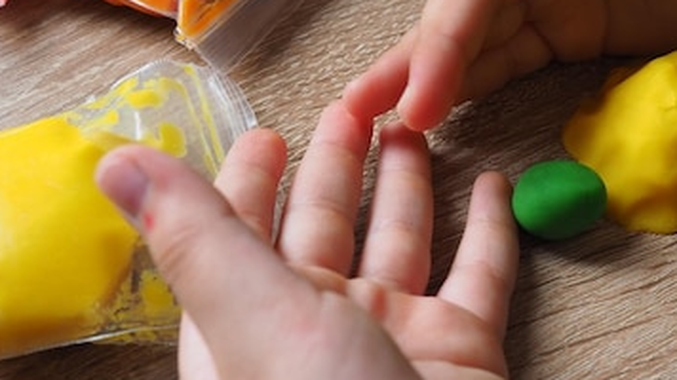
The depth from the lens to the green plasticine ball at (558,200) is 34 centimetres.
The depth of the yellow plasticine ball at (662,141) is 35 centimetres.
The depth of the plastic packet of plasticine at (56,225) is 33 centimetres.
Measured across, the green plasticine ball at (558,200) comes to 2 centimetres.
